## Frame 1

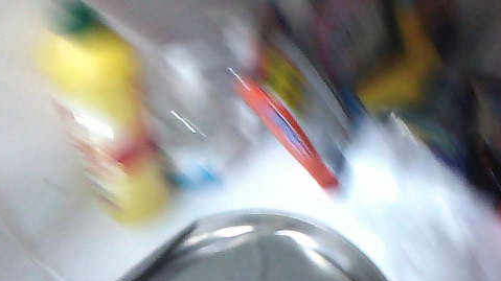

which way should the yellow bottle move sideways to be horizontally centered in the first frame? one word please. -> right
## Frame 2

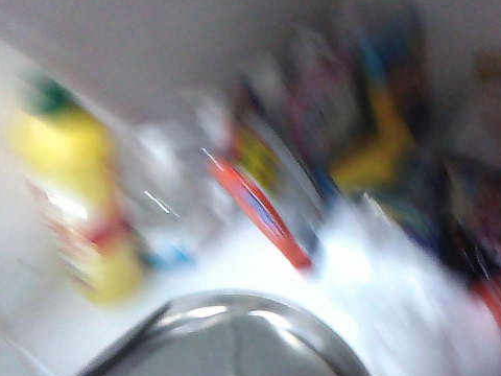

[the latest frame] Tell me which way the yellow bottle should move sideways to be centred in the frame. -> right
